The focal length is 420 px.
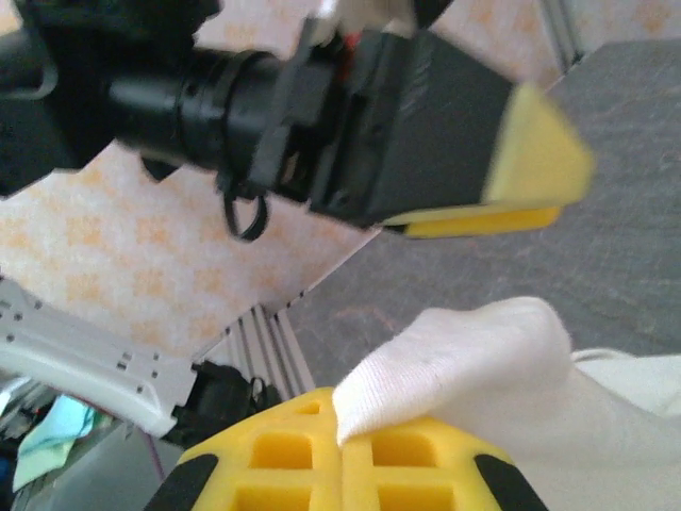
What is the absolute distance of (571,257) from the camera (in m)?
0.439

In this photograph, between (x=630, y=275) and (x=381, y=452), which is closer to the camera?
(x=381, y=452)

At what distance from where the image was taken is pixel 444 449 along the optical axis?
6.5 cm

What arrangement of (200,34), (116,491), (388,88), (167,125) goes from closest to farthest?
(388,88) < (167,125) < (200,34) < (116,491)

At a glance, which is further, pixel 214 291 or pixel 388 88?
pixel 214 291

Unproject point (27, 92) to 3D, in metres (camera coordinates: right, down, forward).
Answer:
(-0.127, -0.064, 0.165)

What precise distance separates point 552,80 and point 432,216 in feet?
2.621

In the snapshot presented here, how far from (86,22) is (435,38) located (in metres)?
0.140

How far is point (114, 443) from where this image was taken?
70.9cm

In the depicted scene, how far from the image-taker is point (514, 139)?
11.9 centimetres

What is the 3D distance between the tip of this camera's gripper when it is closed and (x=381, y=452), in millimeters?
22

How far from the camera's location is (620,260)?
0.405 meters

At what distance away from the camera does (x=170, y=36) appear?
0.164 m

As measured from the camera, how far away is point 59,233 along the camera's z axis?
608 mm

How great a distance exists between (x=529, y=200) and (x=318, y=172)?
0.068m

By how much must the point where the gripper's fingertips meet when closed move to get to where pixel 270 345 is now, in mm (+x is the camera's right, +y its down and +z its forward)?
(-115, 110, 553)

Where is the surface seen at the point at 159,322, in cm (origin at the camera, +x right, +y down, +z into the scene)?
(-32.0, 12.1, 71.4)

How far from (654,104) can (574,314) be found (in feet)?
1.078

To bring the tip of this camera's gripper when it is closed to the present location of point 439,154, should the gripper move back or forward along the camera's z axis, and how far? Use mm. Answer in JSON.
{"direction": "forward", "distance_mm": 31}

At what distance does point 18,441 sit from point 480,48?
4.431 feet

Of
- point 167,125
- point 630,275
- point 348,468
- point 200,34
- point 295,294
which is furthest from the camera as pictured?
point 295,294

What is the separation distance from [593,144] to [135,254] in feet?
2.243

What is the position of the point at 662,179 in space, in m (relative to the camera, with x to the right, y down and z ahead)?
(0.340, -0.078, 0.441)

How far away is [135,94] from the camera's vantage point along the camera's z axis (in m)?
0.173

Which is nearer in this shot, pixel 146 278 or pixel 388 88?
pixel 388 88

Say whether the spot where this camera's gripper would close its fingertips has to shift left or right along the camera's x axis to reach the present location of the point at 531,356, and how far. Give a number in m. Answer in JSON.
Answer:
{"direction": "right", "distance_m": 0.039}

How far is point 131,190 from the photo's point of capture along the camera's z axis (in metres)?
0.615
